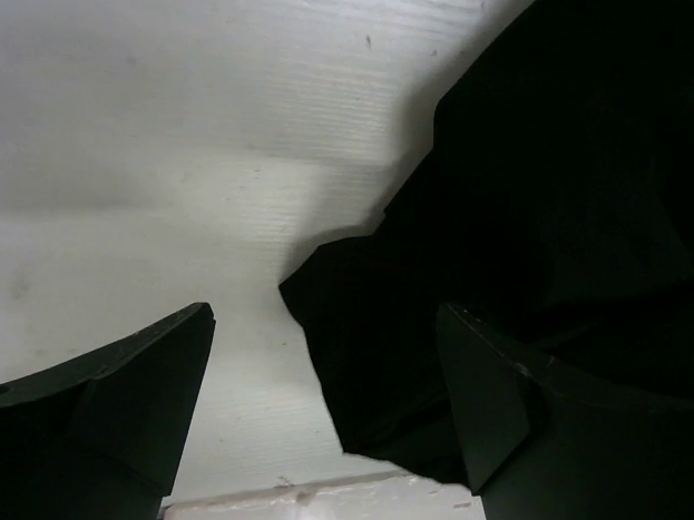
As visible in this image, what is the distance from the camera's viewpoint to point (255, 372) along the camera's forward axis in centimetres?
23.3

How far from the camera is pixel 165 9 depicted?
5.77 inches

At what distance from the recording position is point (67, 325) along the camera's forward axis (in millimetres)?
190

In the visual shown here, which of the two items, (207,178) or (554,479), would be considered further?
(207,178)

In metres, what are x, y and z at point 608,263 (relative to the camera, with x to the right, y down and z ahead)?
(0.099, 0.001, 0.163)

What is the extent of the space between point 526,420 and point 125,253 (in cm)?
16.7

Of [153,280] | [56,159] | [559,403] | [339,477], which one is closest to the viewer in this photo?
[559,403]

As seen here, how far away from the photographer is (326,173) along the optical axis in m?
0.191

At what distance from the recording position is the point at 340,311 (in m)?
0.192

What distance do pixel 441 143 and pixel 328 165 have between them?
4.9 cm

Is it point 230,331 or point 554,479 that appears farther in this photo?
point 230,331

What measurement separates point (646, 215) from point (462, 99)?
82 mm

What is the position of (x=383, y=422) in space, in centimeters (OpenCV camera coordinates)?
(1.4, 6.5, 17.2)

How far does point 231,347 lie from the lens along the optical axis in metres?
0.220

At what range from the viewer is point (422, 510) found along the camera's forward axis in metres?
0.357

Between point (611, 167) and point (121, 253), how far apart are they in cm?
19.6

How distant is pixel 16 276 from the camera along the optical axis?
174 millimetres

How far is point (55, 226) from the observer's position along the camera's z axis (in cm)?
16.9

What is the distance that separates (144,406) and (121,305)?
0.111 metres

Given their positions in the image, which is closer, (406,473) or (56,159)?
(56,159)

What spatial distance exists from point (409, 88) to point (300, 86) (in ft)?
0.155

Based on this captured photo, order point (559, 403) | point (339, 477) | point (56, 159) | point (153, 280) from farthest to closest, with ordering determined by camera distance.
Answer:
point (339, 477) → point (153, 280) → point (56, 159) → point (559, 403)

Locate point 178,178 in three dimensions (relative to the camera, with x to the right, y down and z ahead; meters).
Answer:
(-0.068, -0.033, 0.174)
